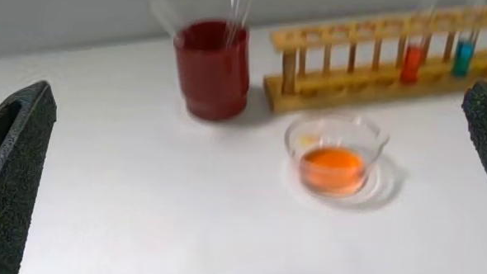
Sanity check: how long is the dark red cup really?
It's about 4.4 inches long.
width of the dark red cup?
The dark red cup: about 2.9 inches.
